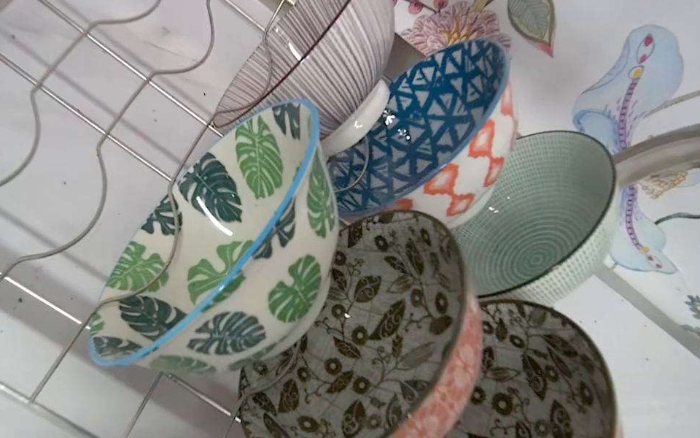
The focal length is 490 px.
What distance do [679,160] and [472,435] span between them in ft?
0.62

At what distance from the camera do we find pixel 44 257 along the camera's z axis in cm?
22.1

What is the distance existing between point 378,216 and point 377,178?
0.290ft

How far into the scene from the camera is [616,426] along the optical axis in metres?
0.19

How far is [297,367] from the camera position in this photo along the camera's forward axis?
9.77 inches

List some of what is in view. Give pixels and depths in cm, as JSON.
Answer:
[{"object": "green leaf bowl", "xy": [219, 254], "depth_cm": 23.6}]

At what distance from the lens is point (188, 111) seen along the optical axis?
30.2 centimetres

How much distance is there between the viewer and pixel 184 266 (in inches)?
9.03

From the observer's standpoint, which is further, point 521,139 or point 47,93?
point 521,139

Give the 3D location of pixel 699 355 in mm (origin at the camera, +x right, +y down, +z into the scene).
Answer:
(342, 132, 559)

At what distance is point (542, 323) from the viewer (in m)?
0.24

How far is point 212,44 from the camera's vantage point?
1.067 ft

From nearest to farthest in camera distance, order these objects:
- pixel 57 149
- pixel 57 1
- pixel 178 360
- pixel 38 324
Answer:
pixel 178 360 < pixel 38 324 < pixel 57 149 < pixel 57 1

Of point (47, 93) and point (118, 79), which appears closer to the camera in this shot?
point (47, 93)

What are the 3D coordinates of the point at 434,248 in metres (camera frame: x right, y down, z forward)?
(0.034, 0.012, 0.218)

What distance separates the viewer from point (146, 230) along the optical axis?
228 mm

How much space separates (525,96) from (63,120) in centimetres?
36.2

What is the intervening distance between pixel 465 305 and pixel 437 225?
0.04 m
